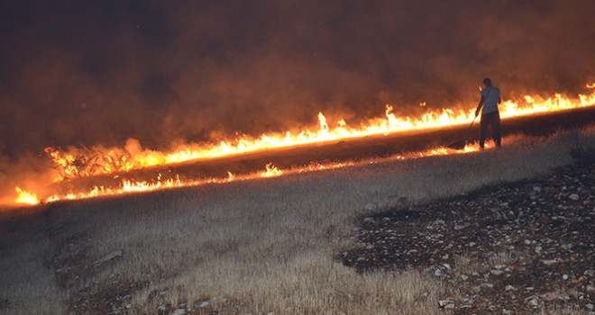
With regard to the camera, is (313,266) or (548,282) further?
(313,266)

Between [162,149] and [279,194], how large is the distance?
585 inches

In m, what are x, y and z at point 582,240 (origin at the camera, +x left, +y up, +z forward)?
(-4.09, -1.20, 7.04)

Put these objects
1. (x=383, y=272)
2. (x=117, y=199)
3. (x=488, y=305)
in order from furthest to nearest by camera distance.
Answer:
(x=117, y=199)
(x=383, y=272)
(x=488, y=305)

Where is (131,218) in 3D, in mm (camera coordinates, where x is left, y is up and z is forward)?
(4477, -1638, 13211)

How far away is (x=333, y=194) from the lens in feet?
40.3

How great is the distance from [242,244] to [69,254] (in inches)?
173

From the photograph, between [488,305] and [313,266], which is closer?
[488,305]

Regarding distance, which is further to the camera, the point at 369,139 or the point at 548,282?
the point at 369,139

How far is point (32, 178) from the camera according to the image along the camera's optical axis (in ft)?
85.8

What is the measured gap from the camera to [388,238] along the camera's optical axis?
877cm

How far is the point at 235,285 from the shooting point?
7.11 metres

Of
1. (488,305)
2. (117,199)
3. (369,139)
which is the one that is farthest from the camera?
(369,139)

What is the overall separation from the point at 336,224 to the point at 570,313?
5.10m

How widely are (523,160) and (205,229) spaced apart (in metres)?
7.62

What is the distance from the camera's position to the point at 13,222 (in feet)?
51.5

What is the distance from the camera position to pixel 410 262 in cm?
762

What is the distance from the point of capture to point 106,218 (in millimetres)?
13656

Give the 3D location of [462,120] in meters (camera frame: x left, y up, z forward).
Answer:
(-7.99, 1.82, 23.84)

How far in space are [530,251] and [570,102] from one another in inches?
835

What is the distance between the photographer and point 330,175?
1492 centimetres

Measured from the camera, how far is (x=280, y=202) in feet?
41.1

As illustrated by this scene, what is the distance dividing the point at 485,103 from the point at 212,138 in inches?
669
